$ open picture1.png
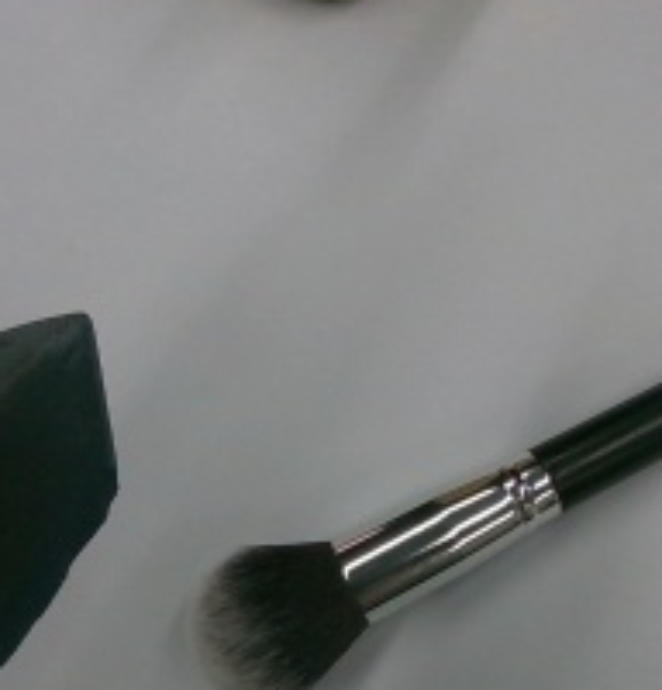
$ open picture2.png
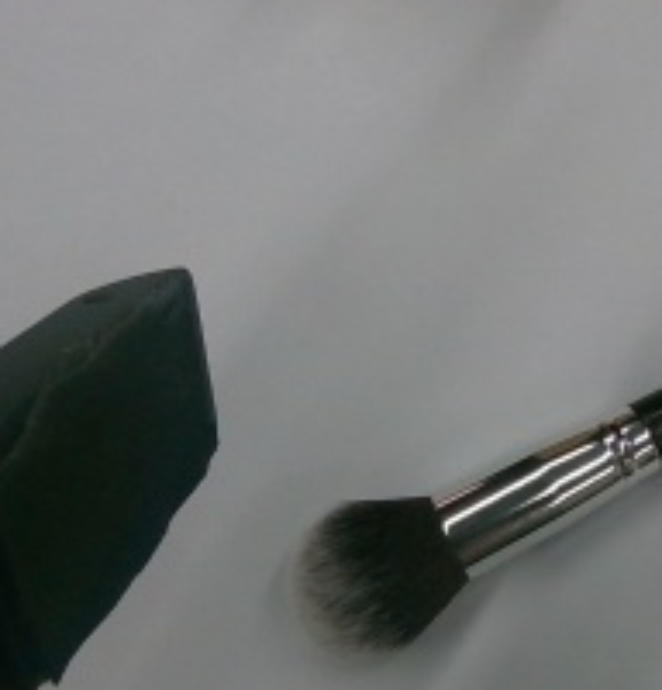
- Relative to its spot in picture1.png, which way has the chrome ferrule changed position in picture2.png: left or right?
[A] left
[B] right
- B
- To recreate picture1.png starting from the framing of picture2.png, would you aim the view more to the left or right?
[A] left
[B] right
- B
